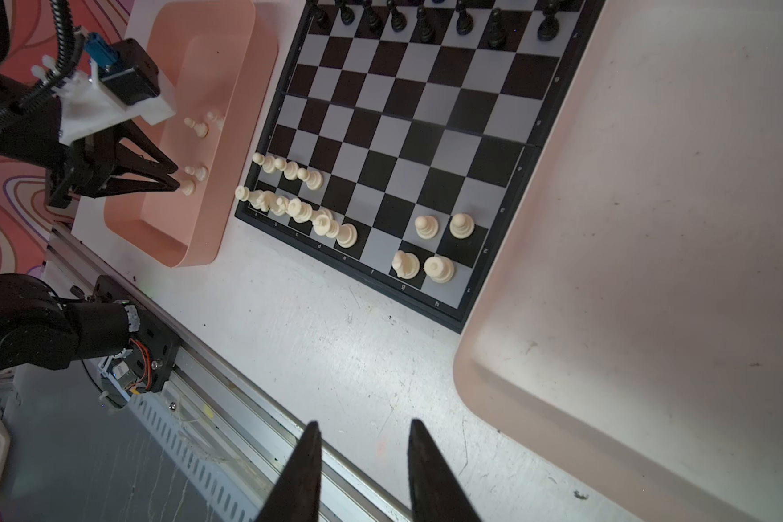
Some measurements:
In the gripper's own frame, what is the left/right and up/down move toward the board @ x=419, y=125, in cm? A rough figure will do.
Right by 5 cm; up by 7 cm
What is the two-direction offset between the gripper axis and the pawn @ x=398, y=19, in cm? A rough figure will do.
Right by 3 cm; up by 14 cm
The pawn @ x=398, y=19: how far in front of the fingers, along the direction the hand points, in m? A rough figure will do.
0.23 m
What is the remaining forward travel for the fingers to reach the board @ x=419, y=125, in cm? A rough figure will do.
19 cm
